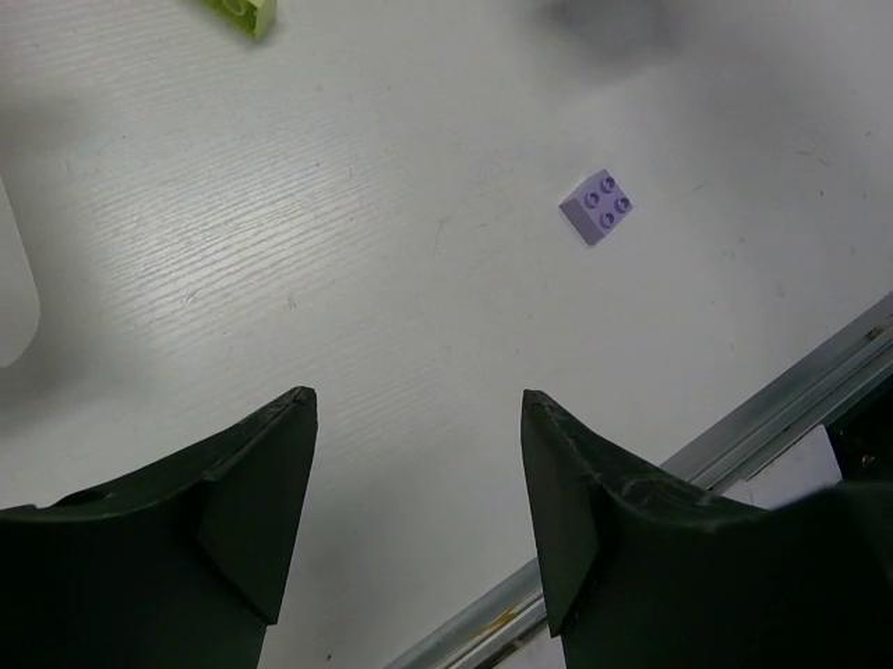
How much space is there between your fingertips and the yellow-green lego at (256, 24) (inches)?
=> Approximately 9.6 inches.
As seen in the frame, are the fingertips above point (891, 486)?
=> Yes.
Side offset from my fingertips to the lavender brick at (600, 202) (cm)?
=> 10.7 centimetres to the right.
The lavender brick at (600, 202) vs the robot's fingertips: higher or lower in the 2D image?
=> Higher.
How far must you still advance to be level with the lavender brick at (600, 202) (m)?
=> Approximately 0.202 metres.
